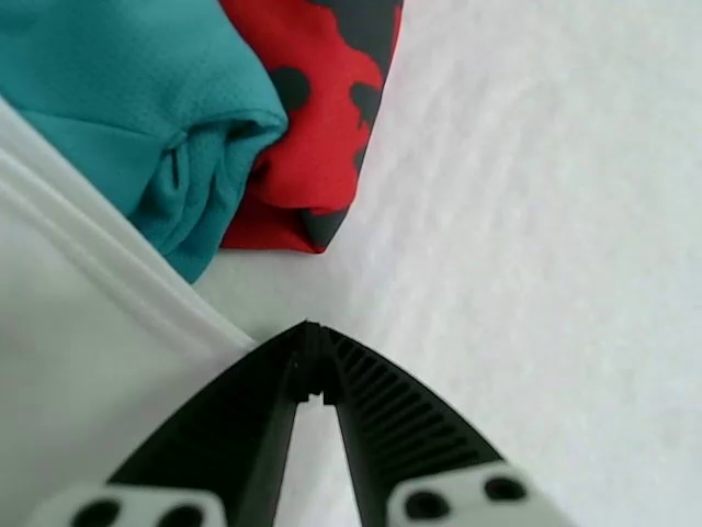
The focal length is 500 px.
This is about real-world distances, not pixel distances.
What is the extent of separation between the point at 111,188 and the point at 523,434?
5.81 inches

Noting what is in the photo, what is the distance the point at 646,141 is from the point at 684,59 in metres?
0.042

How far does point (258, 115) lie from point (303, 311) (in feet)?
0.219

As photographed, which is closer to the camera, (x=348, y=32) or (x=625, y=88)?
(x=348, y=32)

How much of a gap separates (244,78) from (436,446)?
0.255 ft

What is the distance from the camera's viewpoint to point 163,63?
9.3 centimetres

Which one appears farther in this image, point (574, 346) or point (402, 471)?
point (574, 346)

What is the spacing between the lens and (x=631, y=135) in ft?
0.617

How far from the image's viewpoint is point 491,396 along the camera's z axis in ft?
0.545

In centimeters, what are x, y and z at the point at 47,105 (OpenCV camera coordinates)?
(-5.4, -2.8, 9.3)

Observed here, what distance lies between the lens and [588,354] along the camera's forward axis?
0.585ft

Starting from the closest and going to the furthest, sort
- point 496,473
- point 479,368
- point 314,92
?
point 496,473 → point 314,92 → point 479,368

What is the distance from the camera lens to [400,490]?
0.243ft

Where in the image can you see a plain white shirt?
(76, 363)

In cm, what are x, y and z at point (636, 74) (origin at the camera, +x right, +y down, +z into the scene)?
(11.3, -7.0, 19.0)

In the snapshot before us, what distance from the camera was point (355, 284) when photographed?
0.505ft

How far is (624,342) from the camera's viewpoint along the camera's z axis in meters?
0.183

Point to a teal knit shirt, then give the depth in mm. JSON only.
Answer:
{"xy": [121, 99], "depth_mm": 94}

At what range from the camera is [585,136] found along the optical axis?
18.2 centimetres
